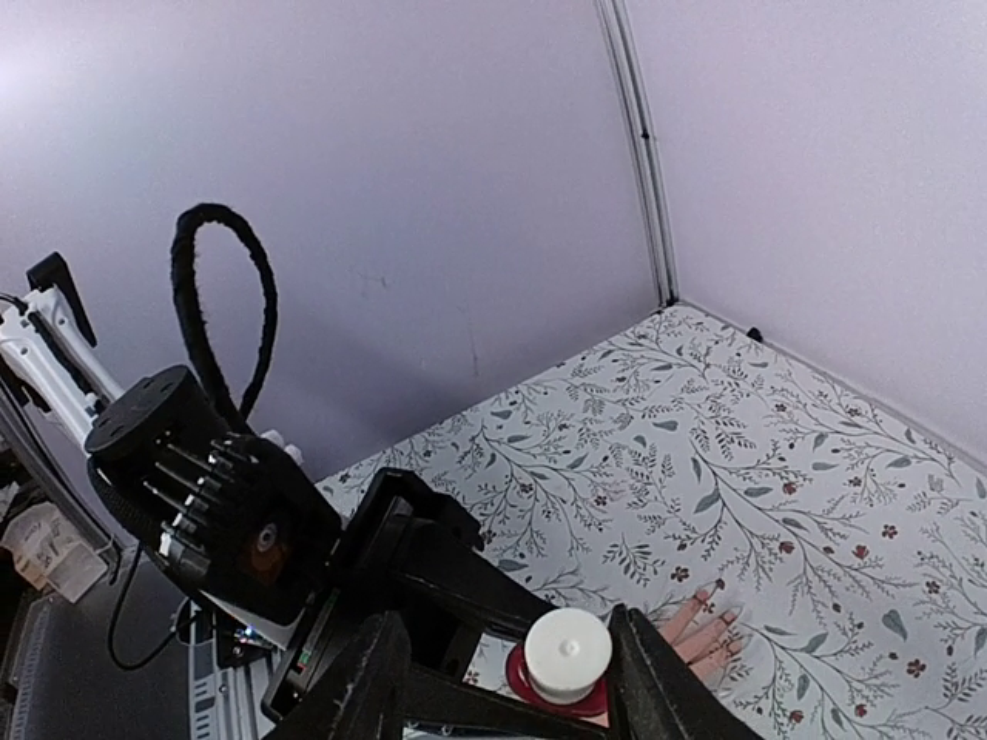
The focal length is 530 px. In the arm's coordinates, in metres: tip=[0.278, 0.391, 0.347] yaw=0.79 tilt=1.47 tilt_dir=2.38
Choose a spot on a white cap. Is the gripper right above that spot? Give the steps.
White cap: at (566, 646)
Spot straight below the gripper: (548, 713)
Gap right in the image: about 0.013 m
Gap up in the image: about -0.009 m, ignoring height (the point only appears above the landing spot because of the viewpoint)
Image right, in the arm's axes = (cos(yaw), sin(yaw)) = (cos(0.79), sin(0.79)) = (0.704, 0.710)
Image up, in the arm's axes = (-sin(yaw), cos(yaw)) = (-0.710, 0.704)
Move = gap right * image right + gap up * image up = 0.013 * (0.704, 0.710) + (-0.009) * (-0.710, 0.704) = (0.016, 0.003) m
Goal = tip + move = (0.278, 0.391) + (0.016, 0.003) = (0.294, 0.394) m
Length of the move = sqrt(0.016^2 + 0.003^2) = 0.016 m
Lined up (within 0.02 m)? 0.016 < 0.02, so yes
